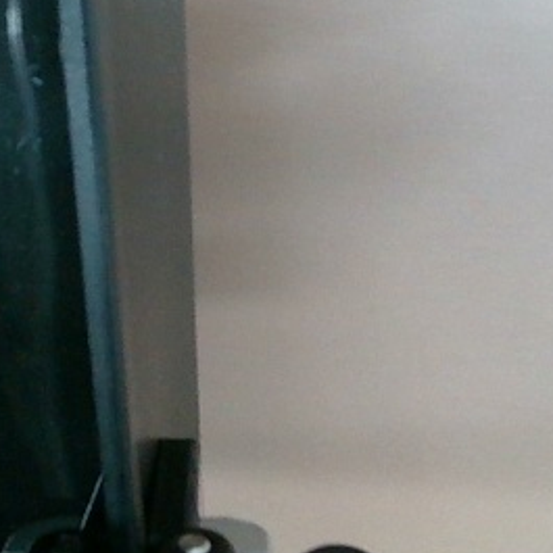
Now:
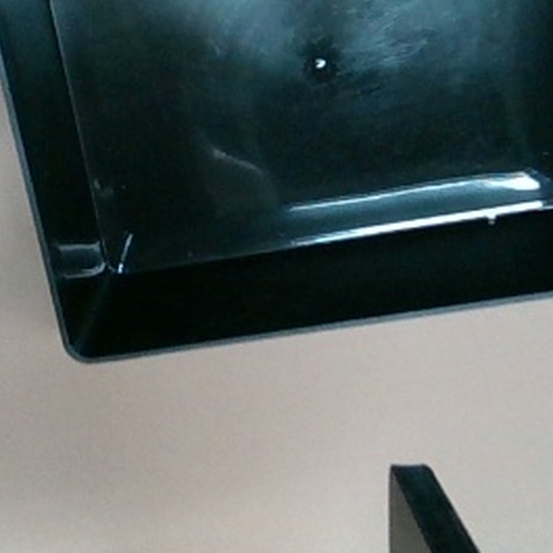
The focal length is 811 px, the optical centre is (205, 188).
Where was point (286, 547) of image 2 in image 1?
out of view
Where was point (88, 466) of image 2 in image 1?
out of view
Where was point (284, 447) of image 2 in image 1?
out of view
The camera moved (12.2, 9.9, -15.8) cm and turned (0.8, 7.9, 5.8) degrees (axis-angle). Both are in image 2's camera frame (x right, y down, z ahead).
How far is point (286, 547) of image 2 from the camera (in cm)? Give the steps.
Same point in image 1: out of view, so can't triangulate
Depth by eye ≈ 57.1 cm
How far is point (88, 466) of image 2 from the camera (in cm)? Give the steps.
Same point in image 1: out of view, so can't triangulate
Depth by eye ≈ 55.9 cm
